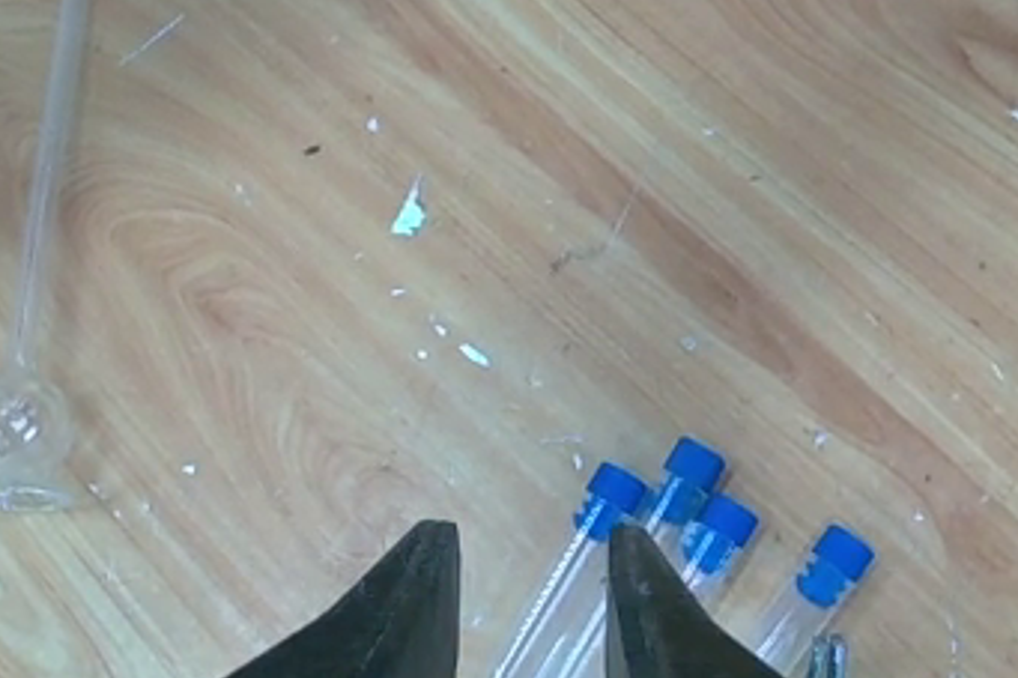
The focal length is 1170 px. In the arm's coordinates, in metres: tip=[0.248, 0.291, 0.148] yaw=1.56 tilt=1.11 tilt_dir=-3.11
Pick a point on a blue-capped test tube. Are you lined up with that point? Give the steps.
Blue-capped test tube: pixel (619, 491)
Going straight down, the gripper lands at: (603, 616)
Offset right in the image: about 0.005 m
Offset up in the image: about 0.029 m
Image right, in the arm's axes = (cos(yaw), sin(yaw)) = (cos(1.56), sin(1.56)) = (0.011, 1.000)
Image up, in the arm's axes = (-sin(yaw), cos(yaw)) = (-1.000, 0.011)
Move = offset right * image right + offset up * image up = 0.005 * (0.011, 1.000) + 0.029 * (-1.000, 0.011) = (-0.029, 0.005) m
Target = tip + move = (0.248, 0.291) + (-0.029, 0.005) = (0.219, 0.296) m
Distance to move = sqrt((-0.029)^2 + 0.005^2) = 0.029 m
Lined up (within 0.02 m)? 0.029 >= 0.02, so no
